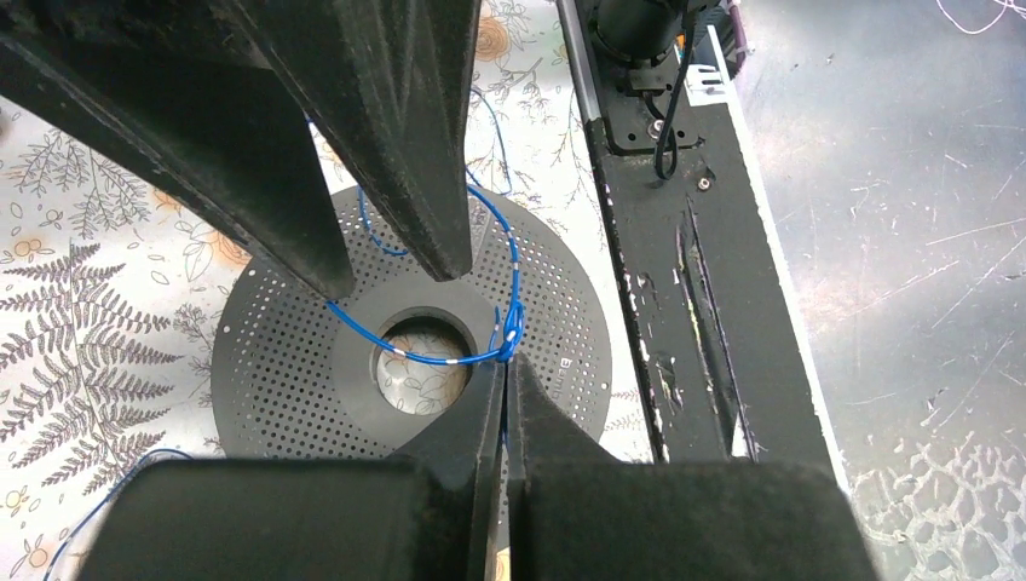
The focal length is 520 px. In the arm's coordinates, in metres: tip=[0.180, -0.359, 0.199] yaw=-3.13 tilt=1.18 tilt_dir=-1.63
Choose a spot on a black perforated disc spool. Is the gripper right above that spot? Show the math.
Black perforated disc spool: pixel (300, 404)
Spot straight below the gripper: (462, 414)
Error right in the image ≈ -0.082 m
Error up in the image ≈ -0.002 m
Image right, in the arm's axes = (cos(yaw), sin(yaw)) = (cos(-3.13), sin(-3.13)) = (-1.000, -0.012)
Image up, in the arm's axes = (-sin(yaw), cos(yaw)) = (0.012, -1.000)
Move = error right × image right + error up × image up = -0.082 × (-1.000, -0.012) + (-0.002) × (0.012, -1.000) = (0.082, 0.003) m
Target = tip + move = (0.180, -0.359) + (0.082, 0.003) = (0.262, -0.356) m
Length of the move = √(0.082² + 0.003²) = 0.082 m
Lined up (within 0.02 m)? 0.082 ≥ 0.02, so no
